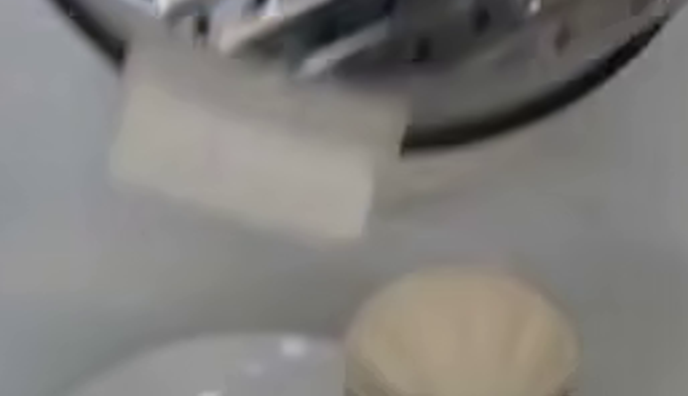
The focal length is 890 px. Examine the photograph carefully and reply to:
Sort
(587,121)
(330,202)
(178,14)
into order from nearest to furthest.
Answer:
(330,202) < (178,14) < (587,121)

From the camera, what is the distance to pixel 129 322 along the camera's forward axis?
0.453 meters

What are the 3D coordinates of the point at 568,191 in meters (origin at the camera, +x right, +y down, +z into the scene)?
(0.125, -0.004, 0.480)

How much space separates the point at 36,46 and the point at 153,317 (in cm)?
15.5

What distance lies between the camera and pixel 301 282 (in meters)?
0.462

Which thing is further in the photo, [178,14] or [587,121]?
[587,121]

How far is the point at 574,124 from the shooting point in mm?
487

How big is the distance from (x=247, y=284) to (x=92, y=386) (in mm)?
90

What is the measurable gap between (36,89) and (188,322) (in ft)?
0.477

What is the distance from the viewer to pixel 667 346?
0.467m

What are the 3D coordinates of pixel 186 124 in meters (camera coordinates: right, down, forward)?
(-0.047, -0.022, 0.270)

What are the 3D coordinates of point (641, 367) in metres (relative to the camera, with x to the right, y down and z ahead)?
(0.161, 0.092, 0.463)

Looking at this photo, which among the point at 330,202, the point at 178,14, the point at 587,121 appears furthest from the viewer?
the point at 587,121

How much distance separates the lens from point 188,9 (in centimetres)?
33.1

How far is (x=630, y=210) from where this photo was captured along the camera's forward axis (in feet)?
1.575

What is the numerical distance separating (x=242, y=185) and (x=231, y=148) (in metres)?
0.012

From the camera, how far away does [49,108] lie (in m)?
0.473

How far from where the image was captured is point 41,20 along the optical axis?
482 mm

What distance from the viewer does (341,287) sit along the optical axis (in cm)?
46.3

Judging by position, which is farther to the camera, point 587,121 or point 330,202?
point 587,121

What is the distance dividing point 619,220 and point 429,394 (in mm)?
300

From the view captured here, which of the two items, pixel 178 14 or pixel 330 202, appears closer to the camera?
pixel 330 202

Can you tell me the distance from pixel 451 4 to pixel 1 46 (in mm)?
259
